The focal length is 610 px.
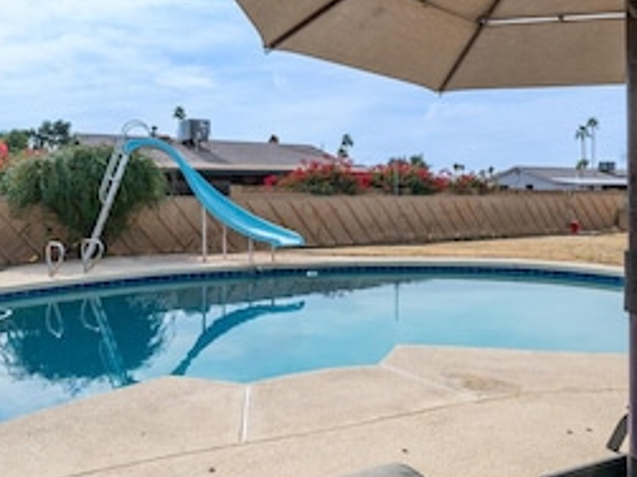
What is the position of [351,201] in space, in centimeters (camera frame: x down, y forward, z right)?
(-104, 1598, 83)

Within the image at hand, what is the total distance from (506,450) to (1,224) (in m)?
11.4

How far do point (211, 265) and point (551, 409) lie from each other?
864 cm

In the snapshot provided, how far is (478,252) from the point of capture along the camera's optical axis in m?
13.5

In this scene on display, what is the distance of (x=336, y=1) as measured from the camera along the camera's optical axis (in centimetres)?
290

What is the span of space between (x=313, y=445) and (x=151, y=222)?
437 inches

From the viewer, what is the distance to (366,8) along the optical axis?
118 inches

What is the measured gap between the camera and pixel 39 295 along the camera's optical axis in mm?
9594

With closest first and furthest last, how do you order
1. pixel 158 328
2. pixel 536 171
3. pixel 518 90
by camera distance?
pixel 518 90 → pixel 158 328 → pixel 536 171

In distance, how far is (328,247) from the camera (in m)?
15.6

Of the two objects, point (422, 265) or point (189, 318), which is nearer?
point (189, 318)

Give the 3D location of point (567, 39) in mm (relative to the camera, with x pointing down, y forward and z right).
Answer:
(-1141, 3377, 1402)

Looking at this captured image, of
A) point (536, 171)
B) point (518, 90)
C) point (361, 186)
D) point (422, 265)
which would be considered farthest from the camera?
point (536, 171)

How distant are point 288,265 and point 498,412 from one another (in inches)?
337

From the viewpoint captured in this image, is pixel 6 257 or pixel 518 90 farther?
pixel 6 257

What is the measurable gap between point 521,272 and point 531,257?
929mm

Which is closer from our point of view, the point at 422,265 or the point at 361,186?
the point at 422,265

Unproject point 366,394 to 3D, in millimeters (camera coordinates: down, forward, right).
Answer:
(936, 3898, 289)

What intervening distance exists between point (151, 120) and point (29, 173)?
2.70 m

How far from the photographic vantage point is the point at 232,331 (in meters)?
7.95

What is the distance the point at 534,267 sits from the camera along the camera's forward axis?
11418 millimetres

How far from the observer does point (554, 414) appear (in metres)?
3.54

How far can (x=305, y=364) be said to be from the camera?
21.0 feet
